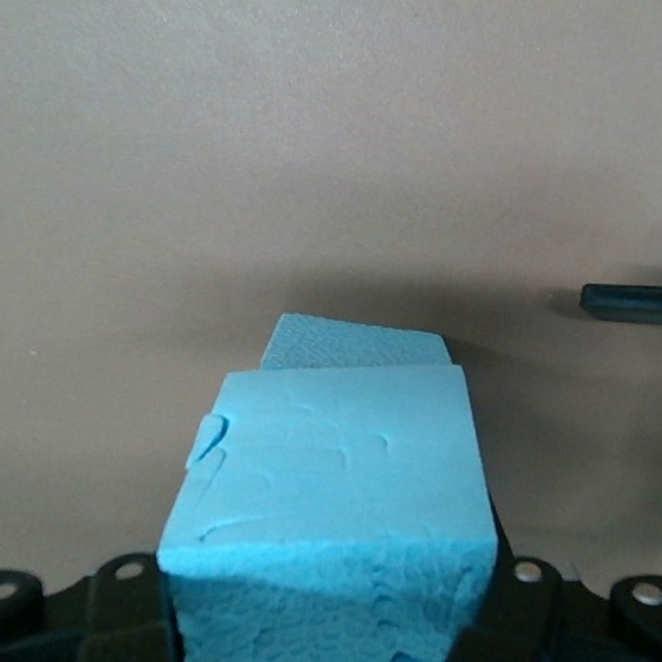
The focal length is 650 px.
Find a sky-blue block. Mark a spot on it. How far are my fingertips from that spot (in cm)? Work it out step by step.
Where the fingertips would meet: at (345, 512), depth: about 16.4 cm
Sky-blue block: at (331, 535), depth: about 11.1 cm
Ahead = object depth - fingertip depth = 11.1 - 16.4 = -5.3 cm
Right of the fingertips: about 0.1 cm
Down from the fingertips: about -1.6 cm
Straight-line distance = sqrt(ahead^2 + right^2 + down^2) = sqrt((-5.3)^2 + 0.1^2 + (-1.6)^2) = 5.5 cm
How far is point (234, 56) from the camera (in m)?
0.221
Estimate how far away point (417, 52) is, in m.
0.224
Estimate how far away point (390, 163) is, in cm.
23.0
